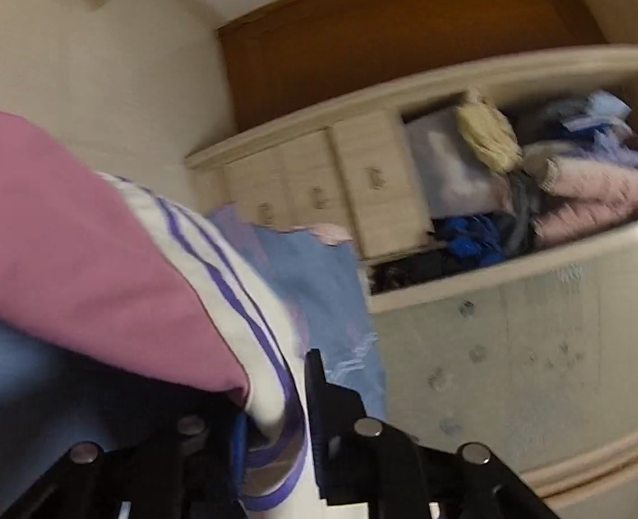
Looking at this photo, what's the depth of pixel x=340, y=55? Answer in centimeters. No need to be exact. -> 147 centimeters
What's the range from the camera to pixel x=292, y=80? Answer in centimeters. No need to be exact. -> 153 centimeters
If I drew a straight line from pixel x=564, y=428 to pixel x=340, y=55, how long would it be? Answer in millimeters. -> 1785 millimeters
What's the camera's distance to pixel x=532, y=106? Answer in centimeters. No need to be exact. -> 118 centimeters
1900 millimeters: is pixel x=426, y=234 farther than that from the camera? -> nope
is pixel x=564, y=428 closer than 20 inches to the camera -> nope
